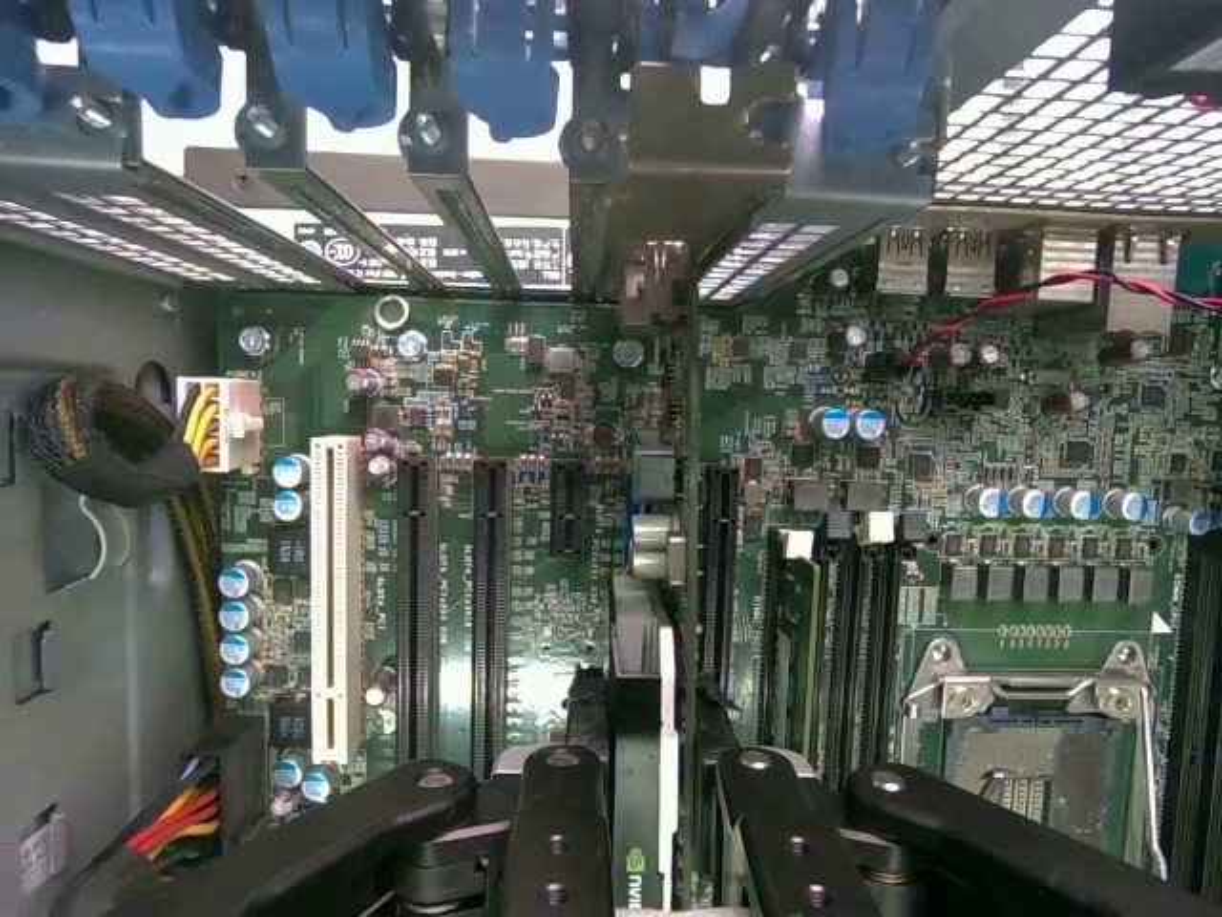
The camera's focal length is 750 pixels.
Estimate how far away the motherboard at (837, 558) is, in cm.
21.4
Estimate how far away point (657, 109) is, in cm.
9.4
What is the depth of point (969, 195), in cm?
16.3
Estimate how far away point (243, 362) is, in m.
0.202
